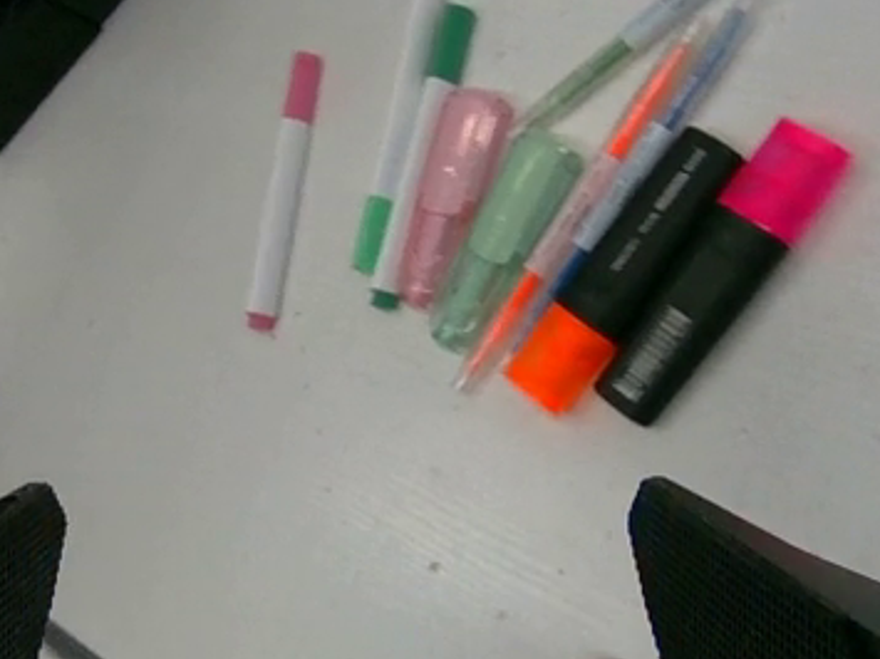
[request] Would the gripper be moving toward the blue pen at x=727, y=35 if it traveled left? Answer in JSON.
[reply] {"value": false}
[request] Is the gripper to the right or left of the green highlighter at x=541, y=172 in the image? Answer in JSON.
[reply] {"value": "left"}
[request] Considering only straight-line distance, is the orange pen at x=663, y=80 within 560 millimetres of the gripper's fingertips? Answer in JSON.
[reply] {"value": true}
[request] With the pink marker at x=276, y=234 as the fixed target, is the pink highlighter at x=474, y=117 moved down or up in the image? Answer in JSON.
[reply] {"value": "down"}
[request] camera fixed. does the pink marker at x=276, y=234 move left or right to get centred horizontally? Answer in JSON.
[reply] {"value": "right"}
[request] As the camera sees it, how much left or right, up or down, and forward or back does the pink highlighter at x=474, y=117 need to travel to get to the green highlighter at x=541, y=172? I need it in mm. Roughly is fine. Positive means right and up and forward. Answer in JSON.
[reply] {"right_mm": 22, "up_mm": -25, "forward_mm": -22}
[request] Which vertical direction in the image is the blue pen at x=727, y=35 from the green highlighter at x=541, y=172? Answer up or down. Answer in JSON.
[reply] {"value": "up"}
